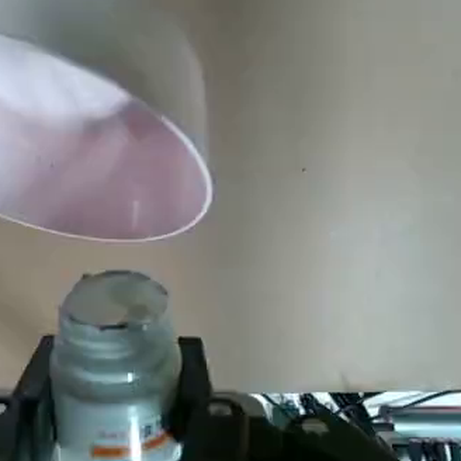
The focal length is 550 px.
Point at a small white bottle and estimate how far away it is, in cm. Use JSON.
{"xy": [117, 357], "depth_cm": 12.1}
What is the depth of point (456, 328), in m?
0.560
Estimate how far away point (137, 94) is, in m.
0.183
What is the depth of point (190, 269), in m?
0.536
